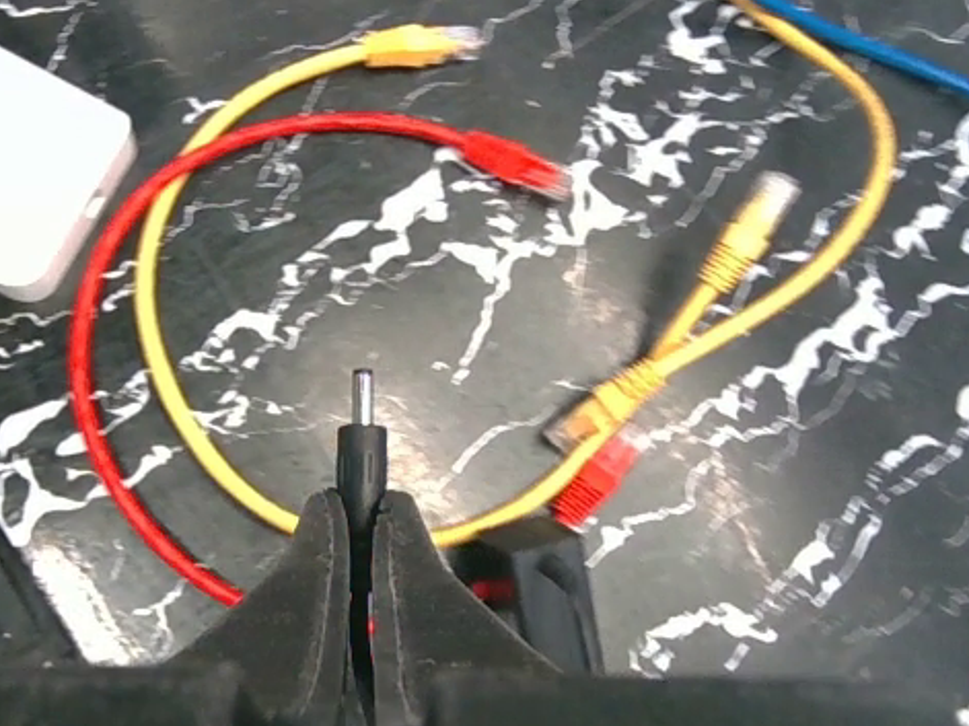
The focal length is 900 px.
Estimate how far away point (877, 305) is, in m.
0.353
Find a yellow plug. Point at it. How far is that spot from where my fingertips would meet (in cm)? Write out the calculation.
Where the fingertips would meet: at (328, 501), depth ≈ 14.9 cm
Yellow plug: at (414, 46), depth ≈ 32.7 cm
Ahead = object depth - fingertip depth = 32.7 - 14.9 = 17.8 cm
Right of the fingertips ≈ 2.2 cm
Down from the fingertips ≈ -14.6 cm
Total distance = √(ahead² + right² + down²) = √(17.8² + 2.2² + (-14.6)²) = 23.1 cm
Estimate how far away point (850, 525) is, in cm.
33.7
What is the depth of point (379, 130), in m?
0.328
